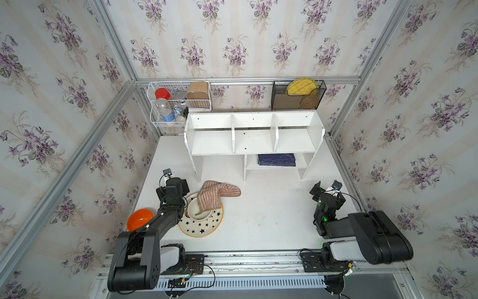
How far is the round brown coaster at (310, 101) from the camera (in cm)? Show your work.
True span ≈ 10.3 cm
Edge pixels: (300, 101), (319, 101)
Span in pixels = 319 - 300 = 19 px
Focal length ≈ 180 px
Depth = focal length · true span / span in pixels = 180 · 10.3 / 19 = 97.6 cm
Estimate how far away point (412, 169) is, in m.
0.75
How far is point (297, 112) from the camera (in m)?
0.82
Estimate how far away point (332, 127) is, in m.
1.24
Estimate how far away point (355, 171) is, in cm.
106.4
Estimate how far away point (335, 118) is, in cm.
118.7
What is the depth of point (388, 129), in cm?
85.7
